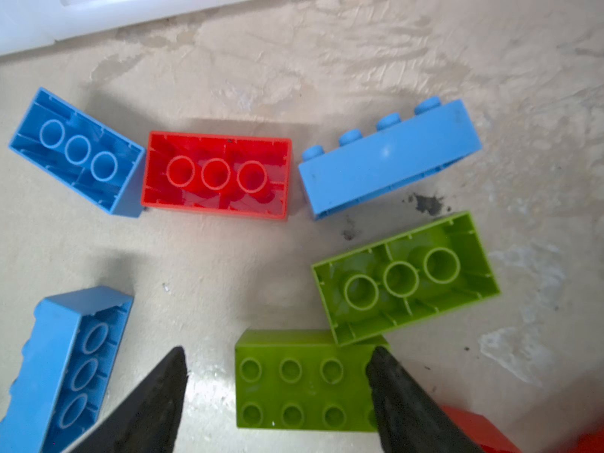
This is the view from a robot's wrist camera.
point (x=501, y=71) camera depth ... 13.1 cm
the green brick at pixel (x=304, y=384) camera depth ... 10.1 cm
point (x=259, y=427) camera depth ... 9.9 cm
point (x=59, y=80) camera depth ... 13.4 cm
